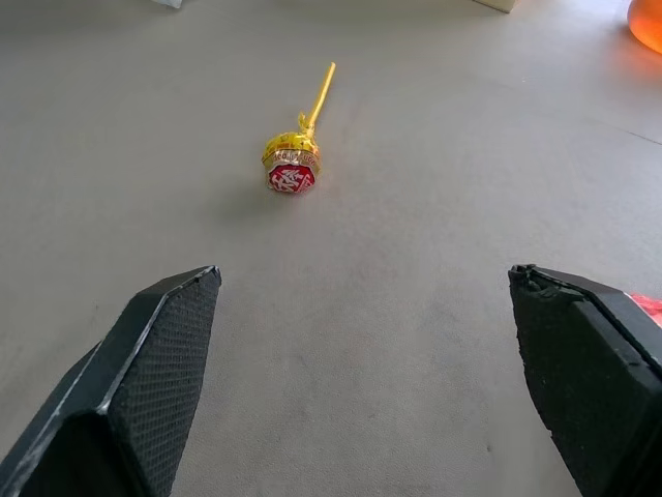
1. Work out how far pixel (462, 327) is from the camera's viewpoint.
0.147 m.
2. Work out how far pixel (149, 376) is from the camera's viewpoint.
0.066 m.
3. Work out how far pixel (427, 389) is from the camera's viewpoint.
0.133 m.
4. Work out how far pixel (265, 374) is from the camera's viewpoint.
0.132 m.
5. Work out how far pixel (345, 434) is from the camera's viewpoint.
0.125 m.
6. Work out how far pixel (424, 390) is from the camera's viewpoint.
0.133 m.
